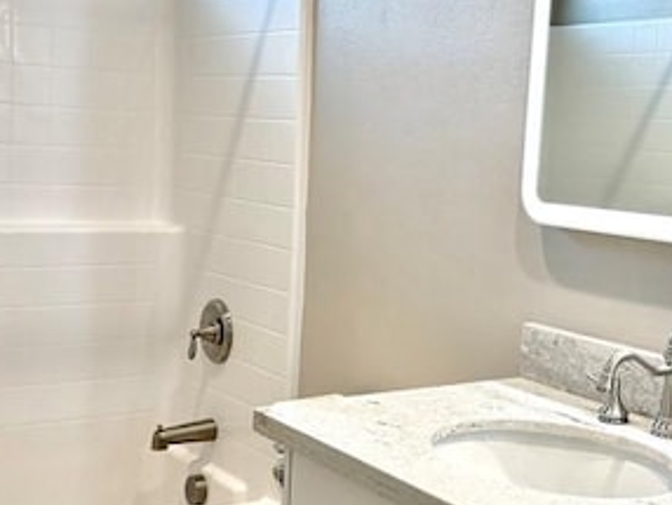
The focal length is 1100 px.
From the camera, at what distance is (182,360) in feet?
10.5

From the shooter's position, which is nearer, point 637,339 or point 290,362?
point 637,339

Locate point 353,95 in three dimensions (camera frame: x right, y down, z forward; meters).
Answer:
(0.04, -0.35, 2.44)

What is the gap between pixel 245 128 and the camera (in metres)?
2.81

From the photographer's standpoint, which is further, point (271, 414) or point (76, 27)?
point (76, 27)

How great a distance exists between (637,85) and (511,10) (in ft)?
1.11

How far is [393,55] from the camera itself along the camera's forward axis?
230 centimetres

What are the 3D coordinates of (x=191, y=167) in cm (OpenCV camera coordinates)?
(-39, -23, 311)

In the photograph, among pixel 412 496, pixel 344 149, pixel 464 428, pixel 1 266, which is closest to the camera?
pixel 412 496

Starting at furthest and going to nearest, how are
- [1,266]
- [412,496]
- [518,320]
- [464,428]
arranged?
[1,266] > [518,320] > [464,428] > [412,496]

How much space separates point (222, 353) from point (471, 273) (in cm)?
104

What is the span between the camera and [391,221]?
231cm

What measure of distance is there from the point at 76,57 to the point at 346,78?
3.15 feet

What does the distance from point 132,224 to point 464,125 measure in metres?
1.38

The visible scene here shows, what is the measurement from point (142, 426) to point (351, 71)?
129cm

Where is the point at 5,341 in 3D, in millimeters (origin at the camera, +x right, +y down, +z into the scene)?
(-849, 232, 2992)

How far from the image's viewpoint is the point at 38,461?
120 inches

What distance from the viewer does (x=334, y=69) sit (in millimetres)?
2499

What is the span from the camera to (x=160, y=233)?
3.17 metres

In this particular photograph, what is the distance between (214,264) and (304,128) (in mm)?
578

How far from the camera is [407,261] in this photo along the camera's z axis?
2.25 metres

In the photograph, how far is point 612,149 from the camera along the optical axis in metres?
1.77

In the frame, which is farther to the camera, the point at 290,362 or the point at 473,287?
the point at 290,362
